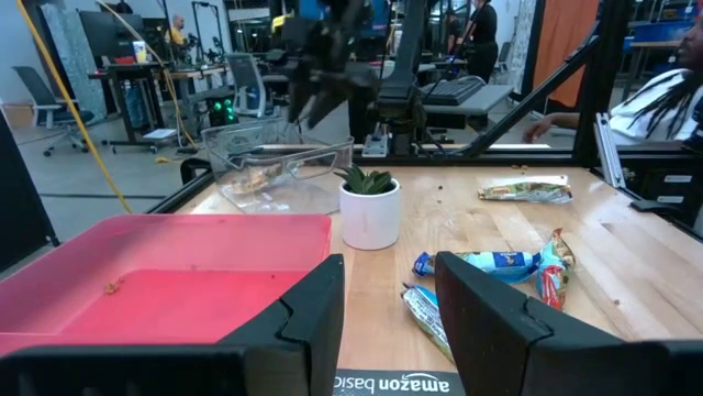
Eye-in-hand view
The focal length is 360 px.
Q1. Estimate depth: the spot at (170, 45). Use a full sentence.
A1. The distance between the lens and the spot at (170, 45) is 172.0 in.

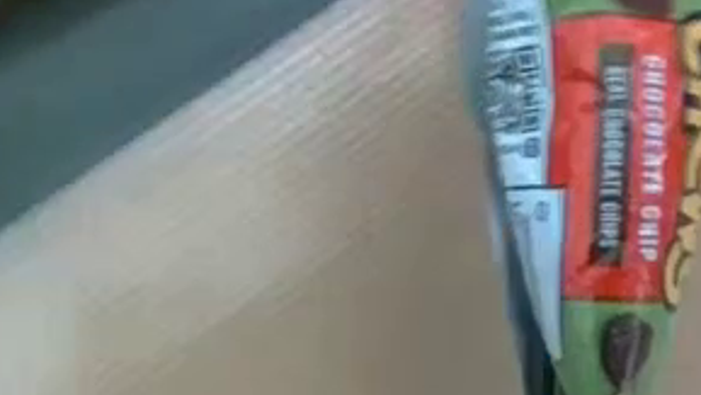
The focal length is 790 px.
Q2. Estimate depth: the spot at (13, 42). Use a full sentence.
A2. The distance between the lens and the spot at (13, 42) is 5.3 in.

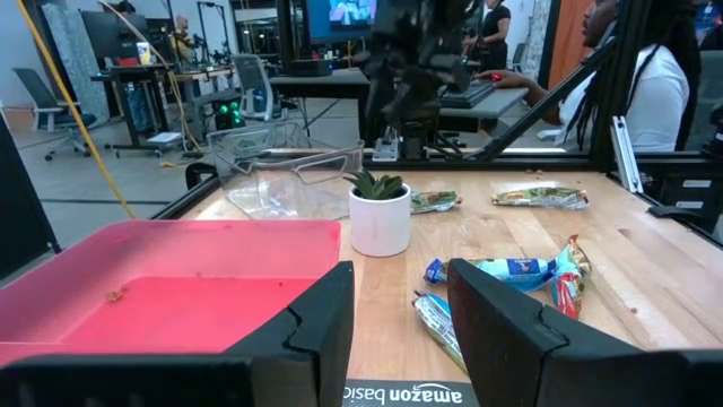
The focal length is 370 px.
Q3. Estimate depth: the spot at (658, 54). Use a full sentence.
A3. The distance between the lens and the spot at (658, 54) is 28.0 in.

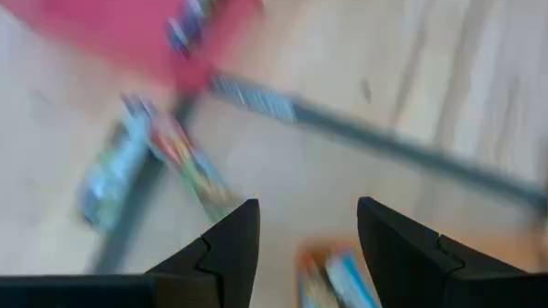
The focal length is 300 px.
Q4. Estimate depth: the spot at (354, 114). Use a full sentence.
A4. The distance between the lens and the spot at (354, 114) is 12.6 in.

